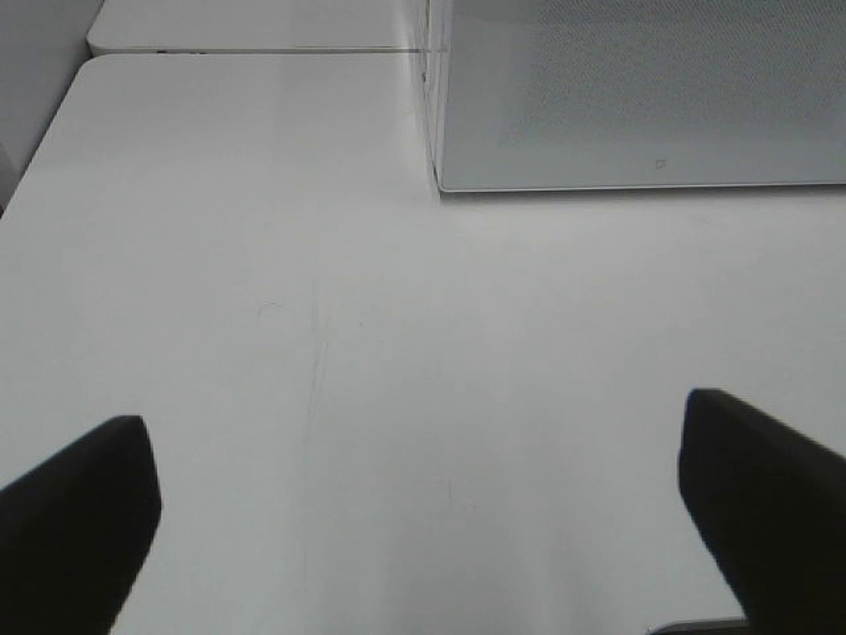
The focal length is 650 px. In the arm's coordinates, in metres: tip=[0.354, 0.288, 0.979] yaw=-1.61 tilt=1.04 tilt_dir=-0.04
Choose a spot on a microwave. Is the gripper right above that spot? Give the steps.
Microwave: at (550, 93)
Where the gripper would land: below the picture
Error right in the picture ≈ 0.095 m
Error up in the picture ≈ 0.348 m
Picture right, in the arm's axes = (cos(yaw), sin(yaw)) = (cos(-1.61), sin(-1.61)) = (-0.039, -0.999)
Picture up, in the arm's axes = (-sin(yaw), cos(yaw)) = (0.999, -0.039)
Move = error right × picture right + error up × picture up = 0.095 × (-0.039, -0.999) + 0.348 × (0.999, -0.039) = (0.344, -0.108) m
Goal = tip + move = (0.354, 0.288) + (0.344, -0.108) = (0.698, 0.180) m
Distance to move = √(0.344² + (-0.108)²) = 0.361 m
Lined up (within 0.02 m)? 0.361 ≥ 0.02, so no
